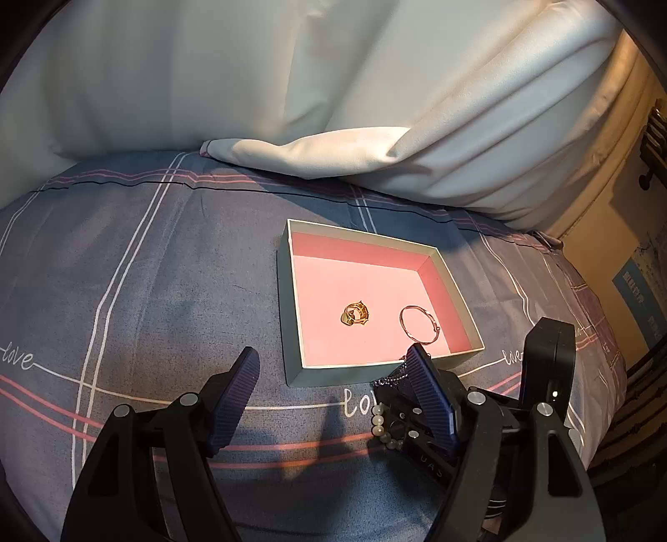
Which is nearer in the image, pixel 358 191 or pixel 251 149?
pixel 251 149

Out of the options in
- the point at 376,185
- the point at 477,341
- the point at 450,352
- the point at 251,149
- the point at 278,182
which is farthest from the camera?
the point at 376,185

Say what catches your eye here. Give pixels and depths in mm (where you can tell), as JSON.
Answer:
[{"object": "white duvet", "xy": [333, 104], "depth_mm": 318}, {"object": "thin bangle", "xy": [419, 324]}, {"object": "gold ring", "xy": [356, 314]}, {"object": "grey-blue sheet", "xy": [146, 292], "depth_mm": 195}, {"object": "shallow box", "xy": [289, 300], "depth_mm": 203}, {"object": "pearl bracelet", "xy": [378, 421]}]

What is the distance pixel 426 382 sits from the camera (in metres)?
0.091

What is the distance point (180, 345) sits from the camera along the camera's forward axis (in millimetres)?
178

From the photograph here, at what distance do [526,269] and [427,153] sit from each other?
40.8 centimetres

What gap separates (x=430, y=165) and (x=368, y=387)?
0.954 feet

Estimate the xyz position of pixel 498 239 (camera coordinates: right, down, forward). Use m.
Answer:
(0.395, -0.098, 0.516)

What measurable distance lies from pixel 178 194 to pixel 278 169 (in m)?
0.144

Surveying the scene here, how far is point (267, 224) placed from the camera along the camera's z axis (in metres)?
0.300

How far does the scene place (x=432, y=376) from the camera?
0.294 feet

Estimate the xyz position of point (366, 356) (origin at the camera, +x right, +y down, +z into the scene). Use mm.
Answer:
(31, 72, 236)

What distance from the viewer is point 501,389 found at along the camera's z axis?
0.825ft

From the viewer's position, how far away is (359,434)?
0.591ft

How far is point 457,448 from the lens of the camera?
6.0 centimetres

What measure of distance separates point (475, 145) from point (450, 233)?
0.195 meters

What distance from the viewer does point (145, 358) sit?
159mm

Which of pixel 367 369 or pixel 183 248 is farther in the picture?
pixel 183 248
